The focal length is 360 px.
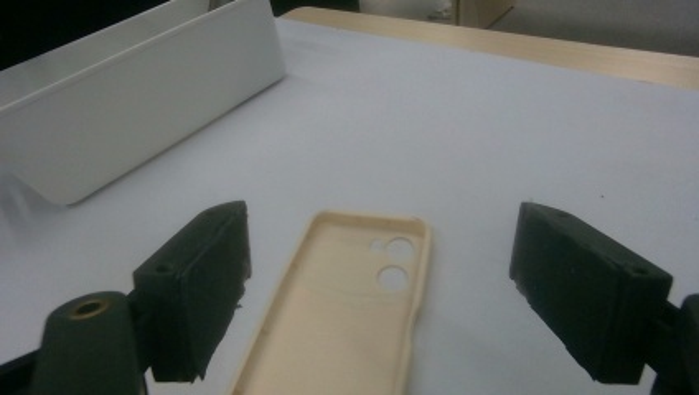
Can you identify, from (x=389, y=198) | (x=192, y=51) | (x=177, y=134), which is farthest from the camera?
(x=177, y=134)

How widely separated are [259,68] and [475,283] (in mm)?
305

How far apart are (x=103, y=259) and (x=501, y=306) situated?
27.4 cm

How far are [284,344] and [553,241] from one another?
0.156 m

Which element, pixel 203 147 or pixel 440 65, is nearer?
pixel 203 147

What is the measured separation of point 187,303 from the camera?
6.3 centimetres

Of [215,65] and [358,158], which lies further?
[215,65]

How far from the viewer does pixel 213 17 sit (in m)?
0.323

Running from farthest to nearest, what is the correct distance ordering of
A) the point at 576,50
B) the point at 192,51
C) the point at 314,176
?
the point at 576,50 > the point at 192,51 > the point at 314,176

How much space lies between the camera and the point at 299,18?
1.998 feet

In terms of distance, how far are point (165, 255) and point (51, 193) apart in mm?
313

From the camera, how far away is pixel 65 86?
0.883ft

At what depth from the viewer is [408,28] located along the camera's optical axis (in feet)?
1.631

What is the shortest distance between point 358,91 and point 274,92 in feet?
0.313

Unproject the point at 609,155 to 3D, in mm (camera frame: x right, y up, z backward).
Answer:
(178, 29, -244)

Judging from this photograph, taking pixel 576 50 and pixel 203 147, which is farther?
pixel 576 50

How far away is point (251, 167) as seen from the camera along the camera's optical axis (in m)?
0.308

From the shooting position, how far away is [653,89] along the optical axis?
282 millimetres

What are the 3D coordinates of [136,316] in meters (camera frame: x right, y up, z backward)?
(-0.037, -0.021, -0.063)

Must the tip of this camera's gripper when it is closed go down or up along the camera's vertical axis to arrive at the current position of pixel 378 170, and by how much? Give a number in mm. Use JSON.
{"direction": "up", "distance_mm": 27}

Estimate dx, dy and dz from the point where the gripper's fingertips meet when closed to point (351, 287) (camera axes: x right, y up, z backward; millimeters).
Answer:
(-7, -46, -98)

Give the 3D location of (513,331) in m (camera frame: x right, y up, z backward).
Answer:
(0.082, -0.067, -0.177)

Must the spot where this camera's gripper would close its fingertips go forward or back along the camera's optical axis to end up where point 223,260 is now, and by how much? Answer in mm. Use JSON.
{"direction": "back", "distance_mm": 35}

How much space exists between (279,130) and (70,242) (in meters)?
0.194

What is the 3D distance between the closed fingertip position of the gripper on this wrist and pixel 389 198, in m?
0.144

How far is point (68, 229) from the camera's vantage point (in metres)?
0.295

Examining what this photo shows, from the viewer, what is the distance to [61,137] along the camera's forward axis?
0.282 meters
